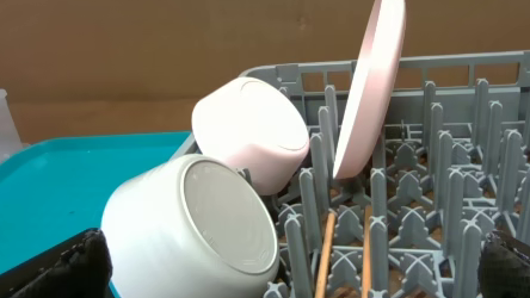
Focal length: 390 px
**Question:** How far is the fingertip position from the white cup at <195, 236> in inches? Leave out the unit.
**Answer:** 5.0

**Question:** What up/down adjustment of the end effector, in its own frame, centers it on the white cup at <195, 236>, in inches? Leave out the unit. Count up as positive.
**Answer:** -3.0

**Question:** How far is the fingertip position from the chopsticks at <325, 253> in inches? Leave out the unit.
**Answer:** 9.0

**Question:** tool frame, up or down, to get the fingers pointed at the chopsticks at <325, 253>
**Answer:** down

